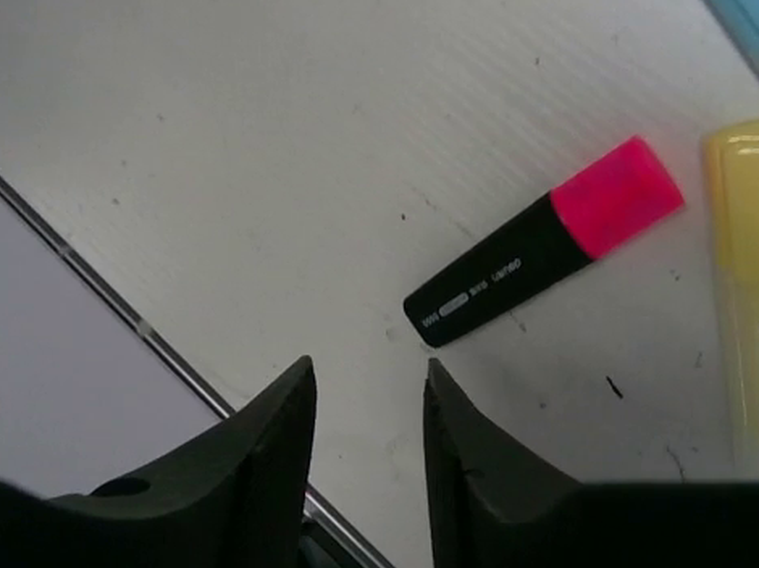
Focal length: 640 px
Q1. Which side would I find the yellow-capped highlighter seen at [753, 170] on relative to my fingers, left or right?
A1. right

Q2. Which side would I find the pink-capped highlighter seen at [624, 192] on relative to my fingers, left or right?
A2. right

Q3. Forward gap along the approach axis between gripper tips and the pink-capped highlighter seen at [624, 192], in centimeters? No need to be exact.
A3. approx. 7cm

